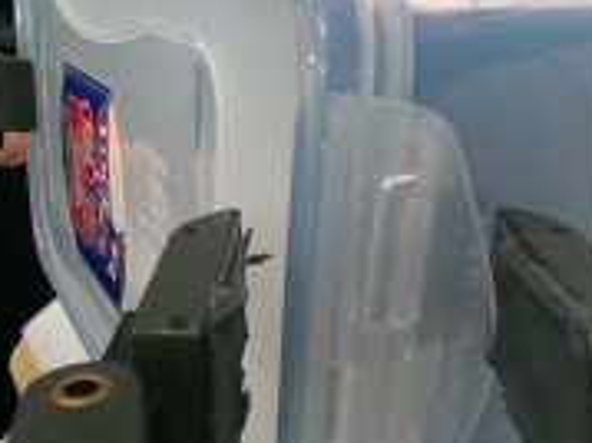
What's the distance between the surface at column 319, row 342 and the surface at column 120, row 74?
approximately 4.6 inches
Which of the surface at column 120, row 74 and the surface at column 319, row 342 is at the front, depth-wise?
the surface at column 319, row 342
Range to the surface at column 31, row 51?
approximately 9.8 inches
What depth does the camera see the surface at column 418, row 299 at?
approximately 3.9 inches
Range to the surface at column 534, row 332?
approximately 3.5 inches
